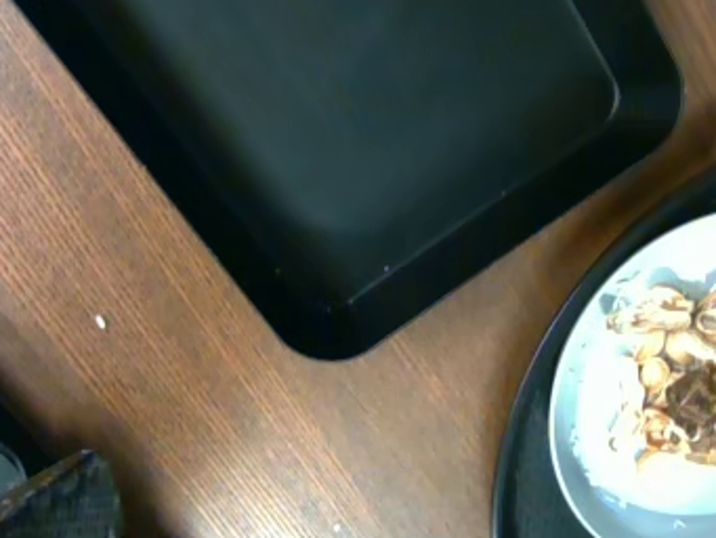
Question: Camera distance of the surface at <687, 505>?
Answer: about 33.5 cm

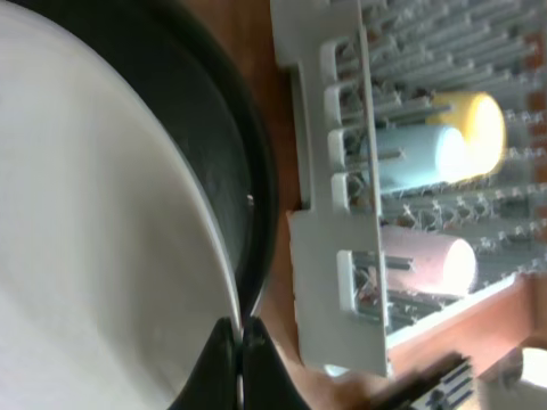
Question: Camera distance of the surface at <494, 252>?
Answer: about 66.9 cm

